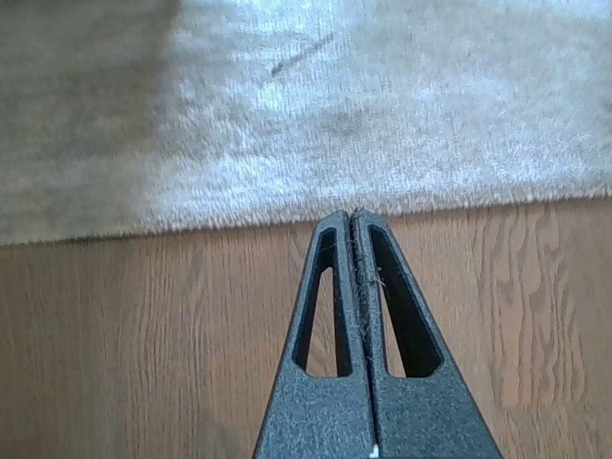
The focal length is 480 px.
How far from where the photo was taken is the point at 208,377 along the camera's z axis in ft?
2.12

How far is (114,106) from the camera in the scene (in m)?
0.75

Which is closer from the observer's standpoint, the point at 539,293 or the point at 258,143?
the point at 539,293

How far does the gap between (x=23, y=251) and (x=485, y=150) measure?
2.268 ft

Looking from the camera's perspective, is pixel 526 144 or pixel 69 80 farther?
pixel 69 80

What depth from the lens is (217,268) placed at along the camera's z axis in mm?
683

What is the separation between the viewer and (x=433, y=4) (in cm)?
75.8

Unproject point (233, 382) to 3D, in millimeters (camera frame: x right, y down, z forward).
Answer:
(-98, 207, 640)

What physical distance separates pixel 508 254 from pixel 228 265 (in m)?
0.39

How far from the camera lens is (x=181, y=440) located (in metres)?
0.63

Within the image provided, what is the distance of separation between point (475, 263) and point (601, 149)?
0.25 meters

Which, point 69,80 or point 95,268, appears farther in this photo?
point 69,80

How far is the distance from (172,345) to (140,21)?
1.694ft

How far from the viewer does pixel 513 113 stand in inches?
27.67

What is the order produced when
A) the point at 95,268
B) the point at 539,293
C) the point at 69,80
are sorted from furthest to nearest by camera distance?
the point at 69,80
the point at 95,268
the point at 539,293

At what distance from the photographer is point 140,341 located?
66.5 cm

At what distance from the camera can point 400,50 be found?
0.74 metres

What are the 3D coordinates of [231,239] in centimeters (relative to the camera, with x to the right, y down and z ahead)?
(-10.7, 1.6, 69.2)

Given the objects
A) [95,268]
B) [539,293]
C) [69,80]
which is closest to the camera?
[539,293]

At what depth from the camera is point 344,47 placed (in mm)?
748

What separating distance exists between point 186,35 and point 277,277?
0.42 meters

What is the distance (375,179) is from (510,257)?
0.707ft

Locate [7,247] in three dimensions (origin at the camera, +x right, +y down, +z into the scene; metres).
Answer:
(-0.443, 0.027, 0.712)
